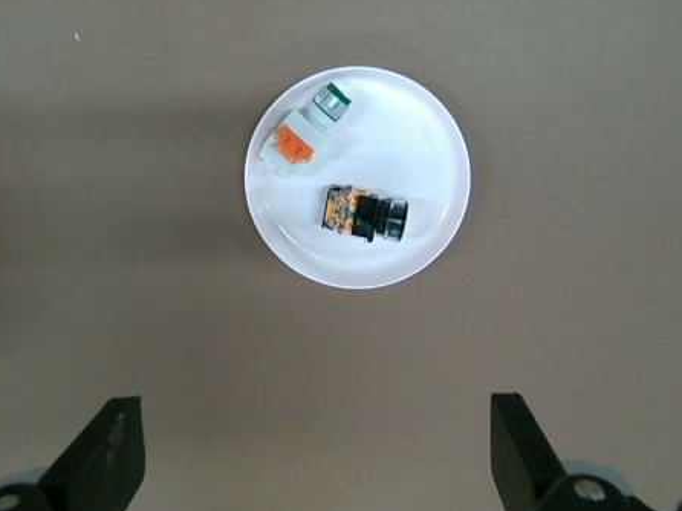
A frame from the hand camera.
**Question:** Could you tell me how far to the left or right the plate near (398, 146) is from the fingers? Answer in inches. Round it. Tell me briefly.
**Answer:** It comes to 2 inches to the right.

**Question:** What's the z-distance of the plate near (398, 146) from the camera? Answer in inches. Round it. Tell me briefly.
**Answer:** I'd estimate 19 inches.

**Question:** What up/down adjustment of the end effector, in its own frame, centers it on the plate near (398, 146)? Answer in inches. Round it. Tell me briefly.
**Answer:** I'd say 2 inches up.

